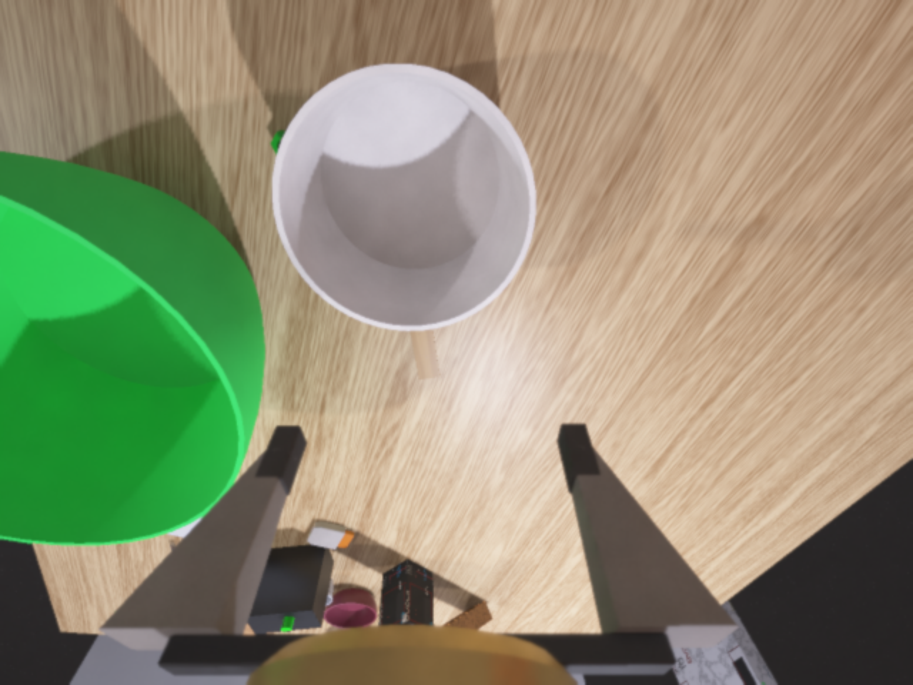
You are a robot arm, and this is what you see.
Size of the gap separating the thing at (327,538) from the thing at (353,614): 4 in
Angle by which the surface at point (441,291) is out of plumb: 2 degrees
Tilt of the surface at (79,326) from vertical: 90 degrees
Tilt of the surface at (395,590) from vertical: 0 degrees
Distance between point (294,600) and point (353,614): 7 in
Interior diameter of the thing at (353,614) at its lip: 3 in
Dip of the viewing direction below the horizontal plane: 57 degrees
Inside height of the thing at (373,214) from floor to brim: 3 in
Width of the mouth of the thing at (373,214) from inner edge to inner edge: 5 in
